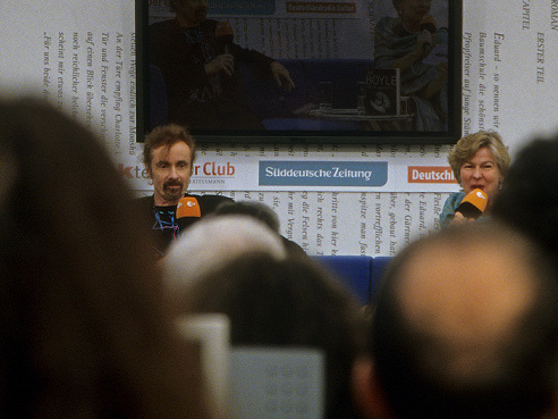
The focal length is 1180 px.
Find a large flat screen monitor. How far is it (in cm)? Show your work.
Location: (301, 43)
Opposite edges: (137, 39), (459, 48)
Size in the image = √((459 − 137)² + (48 − 39)²) = 322 px
Real size ≈ 120.0 cm
Distance = focal length × real size ÷ size in the image = 1180 × 120.0 ÷ 322 = 439.8 cm
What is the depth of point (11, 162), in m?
1.890
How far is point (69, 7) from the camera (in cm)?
452.5
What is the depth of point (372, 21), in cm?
438.8
